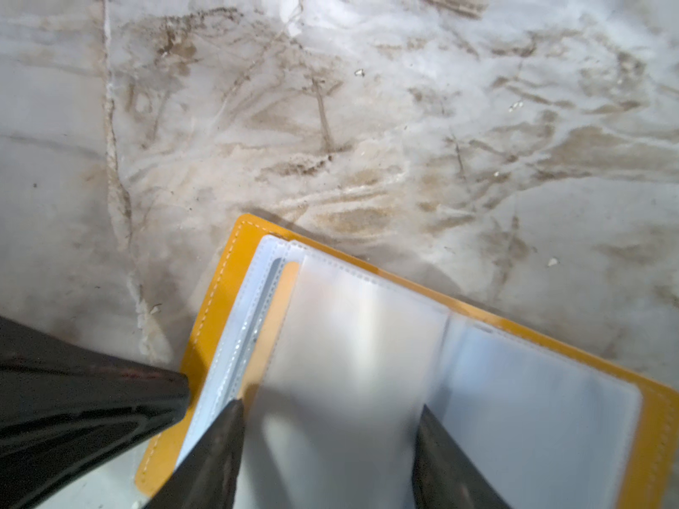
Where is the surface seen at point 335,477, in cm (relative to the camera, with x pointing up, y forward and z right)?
(-6.5, 9.0, -0.2)

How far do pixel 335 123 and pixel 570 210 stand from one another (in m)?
0.10

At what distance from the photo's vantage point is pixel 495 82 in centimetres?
11.8

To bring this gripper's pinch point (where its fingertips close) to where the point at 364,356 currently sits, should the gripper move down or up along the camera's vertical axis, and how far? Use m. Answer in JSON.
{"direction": "up", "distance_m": 0.018}

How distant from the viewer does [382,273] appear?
0.11 m

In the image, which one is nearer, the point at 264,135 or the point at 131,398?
the point at 131,398

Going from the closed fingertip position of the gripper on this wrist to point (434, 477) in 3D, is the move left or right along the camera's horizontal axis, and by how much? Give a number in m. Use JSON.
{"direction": "right", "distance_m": 0.030}

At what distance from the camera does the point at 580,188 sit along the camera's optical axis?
111mm

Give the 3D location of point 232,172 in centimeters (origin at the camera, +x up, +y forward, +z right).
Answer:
(3.3, 11.9, -4.6)

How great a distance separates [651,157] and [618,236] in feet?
0.10

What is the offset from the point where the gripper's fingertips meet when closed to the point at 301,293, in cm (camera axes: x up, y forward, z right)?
(3.7, 0.4, -0.8)

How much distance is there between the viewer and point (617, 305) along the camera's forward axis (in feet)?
0.34

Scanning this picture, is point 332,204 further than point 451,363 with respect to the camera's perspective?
Yes

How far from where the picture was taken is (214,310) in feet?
0.35

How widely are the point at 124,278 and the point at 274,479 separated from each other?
0.306 ft

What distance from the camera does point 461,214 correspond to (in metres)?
0.11

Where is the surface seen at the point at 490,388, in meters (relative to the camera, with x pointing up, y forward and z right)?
(-0.040, 0.094, 0.048)

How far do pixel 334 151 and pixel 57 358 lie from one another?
10.9cm

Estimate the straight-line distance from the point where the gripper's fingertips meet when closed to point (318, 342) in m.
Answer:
0.02

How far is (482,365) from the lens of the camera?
0.10m

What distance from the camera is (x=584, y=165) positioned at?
11.2cm

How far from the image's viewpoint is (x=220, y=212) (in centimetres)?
11.7

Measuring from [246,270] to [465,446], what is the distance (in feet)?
0.30

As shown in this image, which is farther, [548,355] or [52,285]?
[52,285]

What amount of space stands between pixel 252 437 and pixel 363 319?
0.05 metres
